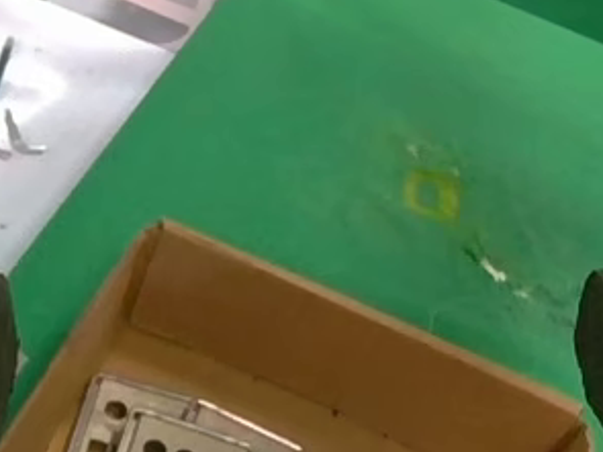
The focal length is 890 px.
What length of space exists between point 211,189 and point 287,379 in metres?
0.12

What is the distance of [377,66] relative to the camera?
1.932 feet

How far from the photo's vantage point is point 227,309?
0.35 meters

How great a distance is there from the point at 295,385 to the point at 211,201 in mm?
116

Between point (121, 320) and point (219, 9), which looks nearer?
point (121, 320)

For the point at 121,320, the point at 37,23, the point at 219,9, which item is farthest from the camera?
the point at 37,23

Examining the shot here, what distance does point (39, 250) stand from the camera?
14.56 inches

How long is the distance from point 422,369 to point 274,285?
0.07 metres

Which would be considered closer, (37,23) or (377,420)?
(377,420)

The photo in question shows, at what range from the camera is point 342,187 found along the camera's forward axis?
48.0 cm

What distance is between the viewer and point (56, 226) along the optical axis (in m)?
0.38

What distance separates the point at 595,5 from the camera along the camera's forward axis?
1248mm

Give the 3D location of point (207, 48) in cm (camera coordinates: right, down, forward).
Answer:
(-5.8, -10.7, 53.8)

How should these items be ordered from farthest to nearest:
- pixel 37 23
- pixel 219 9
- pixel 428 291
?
1. pixel 37 23
2. pixel 219 9
3. pixel 428 291

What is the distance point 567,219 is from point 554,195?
0.85 inches

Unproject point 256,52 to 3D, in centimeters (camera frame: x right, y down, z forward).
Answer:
(-2.9, -10.7, 55.0)

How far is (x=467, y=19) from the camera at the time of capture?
27.00 inches

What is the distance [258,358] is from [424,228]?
0.16 metres

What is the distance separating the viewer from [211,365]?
35.8cm

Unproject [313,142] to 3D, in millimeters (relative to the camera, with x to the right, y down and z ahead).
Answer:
(6, -47, 503)

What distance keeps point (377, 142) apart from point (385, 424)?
0.685 ft

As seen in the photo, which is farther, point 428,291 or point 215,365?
point 428,291

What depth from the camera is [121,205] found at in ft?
1.34
